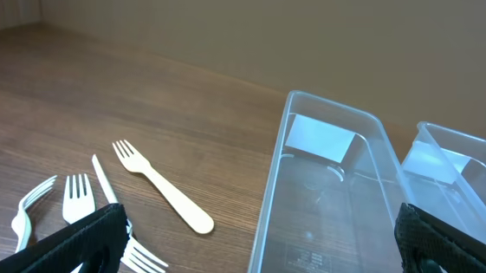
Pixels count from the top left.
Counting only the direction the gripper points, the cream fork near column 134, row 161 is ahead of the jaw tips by 204 mm.
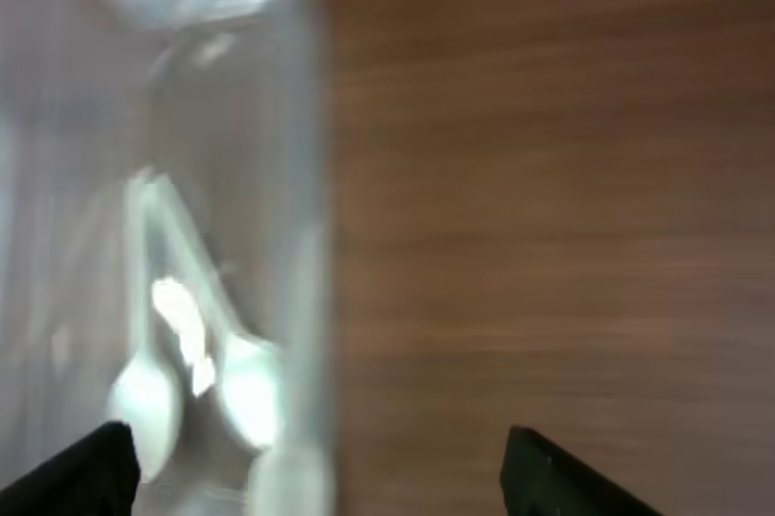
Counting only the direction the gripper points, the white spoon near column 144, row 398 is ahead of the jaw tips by 145 mm.
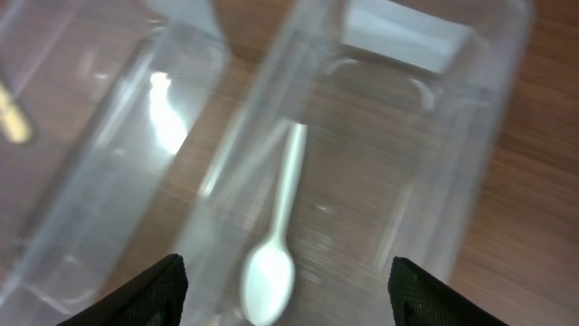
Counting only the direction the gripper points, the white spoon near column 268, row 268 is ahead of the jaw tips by 110 mm.
